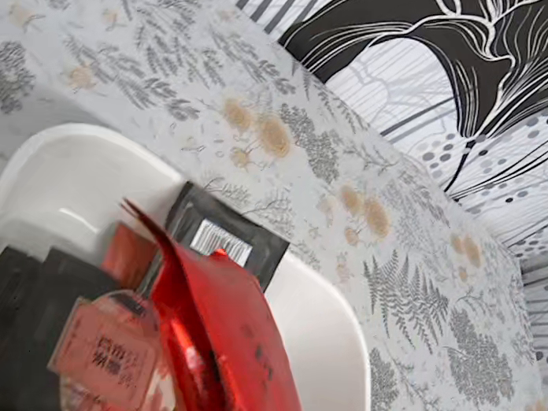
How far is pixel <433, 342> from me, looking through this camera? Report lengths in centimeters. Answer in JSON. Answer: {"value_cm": 54.7}
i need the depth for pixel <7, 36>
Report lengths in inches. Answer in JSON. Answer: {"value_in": 12.6}
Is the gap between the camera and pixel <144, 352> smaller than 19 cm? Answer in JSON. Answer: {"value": false}
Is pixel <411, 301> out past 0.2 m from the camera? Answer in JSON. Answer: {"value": true}
